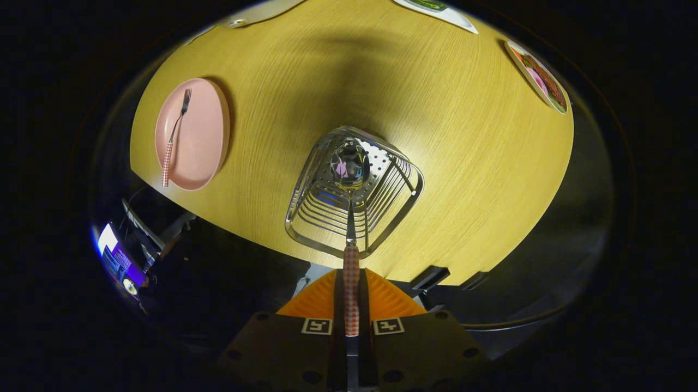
How much distance separates the camera from the spot at pixel [253, 181]?
Answer: 22.1 cm.
how far away is the spot at pixel [368, 169] from the camera in this shot
Answer: 19.3 cm.
closer one? the spot at pixel [429, 315] / the spot at pixel [373, 198]
Answer: The spot at pixel [429, 315].
camera to the spot at pixel [368, 194] distance pls
Answer: 21.7 cm.
